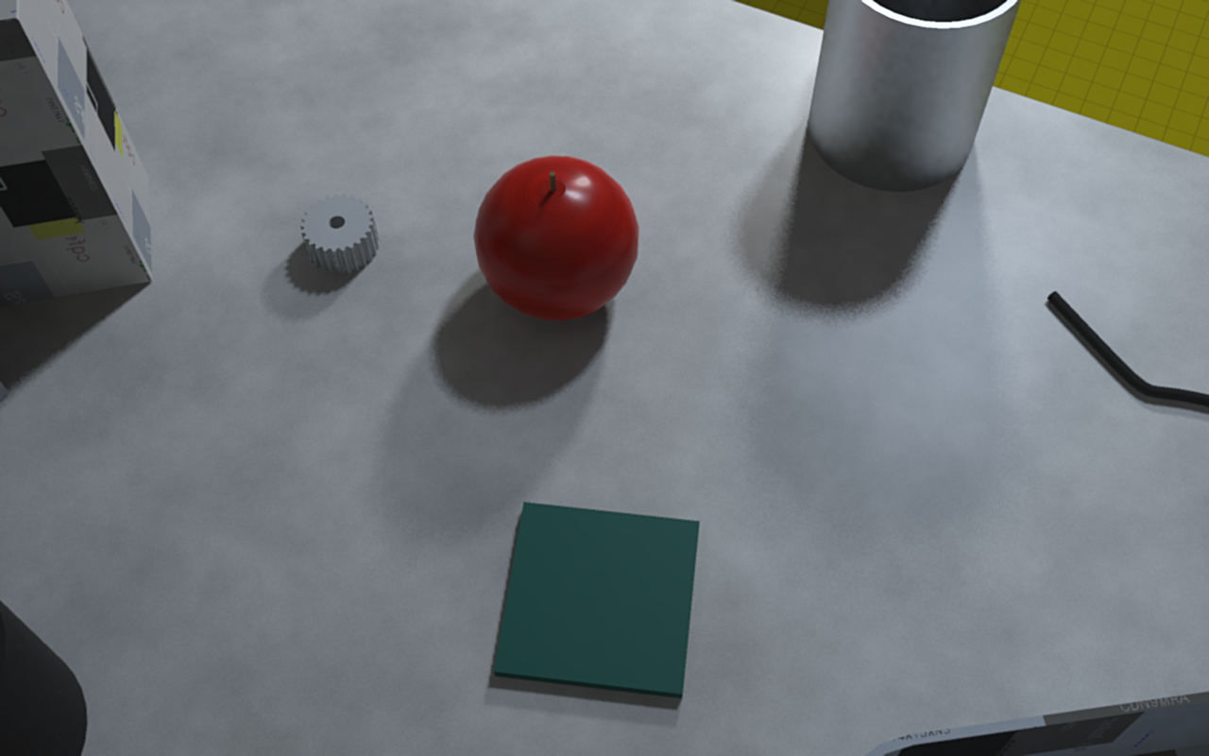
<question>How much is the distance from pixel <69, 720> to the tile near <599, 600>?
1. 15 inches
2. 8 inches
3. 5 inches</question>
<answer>2</answer>
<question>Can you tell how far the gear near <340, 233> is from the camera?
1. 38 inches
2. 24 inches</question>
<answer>2</answer>
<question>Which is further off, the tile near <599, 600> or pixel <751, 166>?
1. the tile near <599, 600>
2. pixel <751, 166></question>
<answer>2</answer>
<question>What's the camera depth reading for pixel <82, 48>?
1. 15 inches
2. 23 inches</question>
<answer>2</answer>
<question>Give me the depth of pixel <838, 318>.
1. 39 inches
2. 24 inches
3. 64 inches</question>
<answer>2</answer>
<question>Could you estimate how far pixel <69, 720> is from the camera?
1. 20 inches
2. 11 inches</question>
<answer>1</answer>
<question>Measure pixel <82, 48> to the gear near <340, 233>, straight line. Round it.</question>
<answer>5 inches.</answer>
